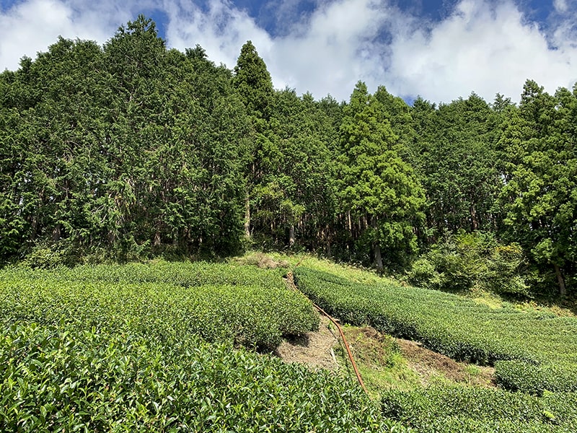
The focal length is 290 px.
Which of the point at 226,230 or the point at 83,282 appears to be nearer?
the point at 83,282

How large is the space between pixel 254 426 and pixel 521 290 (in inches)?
780

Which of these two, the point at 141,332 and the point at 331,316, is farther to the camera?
the point at 331,316

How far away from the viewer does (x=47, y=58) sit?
16.3 m

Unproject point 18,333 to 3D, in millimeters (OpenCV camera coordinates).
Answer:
(-2556, 1102, 2762)

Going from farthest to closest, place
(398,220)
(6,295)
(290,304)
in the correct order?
(398,220), (290,304), (6,295)

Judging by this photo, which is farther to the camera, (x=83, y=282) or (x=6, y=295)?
(x=83, y=282)

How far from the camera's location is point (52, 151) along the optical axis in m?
13.5

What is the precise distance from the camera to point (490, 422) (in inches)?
172

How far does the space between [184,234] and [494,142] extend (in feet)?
80.7

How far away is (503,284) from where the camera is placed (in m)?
17.2

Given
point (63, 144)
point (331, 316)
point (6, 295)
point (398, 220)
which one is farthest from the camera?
point (398, 220)

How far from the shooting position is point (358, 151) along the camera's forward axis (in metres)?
20.1

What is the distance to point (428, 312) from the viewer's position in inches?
423

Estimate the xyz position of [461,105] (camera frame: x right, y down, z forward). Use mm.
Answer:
(17101, -11032, 28891)

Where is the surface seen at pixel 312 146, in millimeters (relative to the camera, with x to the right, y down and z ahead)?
(1713, -4934, 20688)

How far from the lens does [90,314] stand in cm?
514

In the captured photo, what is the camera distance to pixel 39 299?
5598 mm

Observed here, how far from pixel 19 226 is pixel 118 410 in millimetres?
14178

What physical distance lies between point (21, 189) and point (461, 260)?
76.0ft

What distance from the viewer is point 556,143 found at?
17.4 meters

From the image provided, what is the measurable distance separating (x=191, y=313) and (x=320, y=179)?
16.2 meters

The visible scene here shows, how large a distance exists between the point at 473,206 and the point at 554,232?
21.2 ft
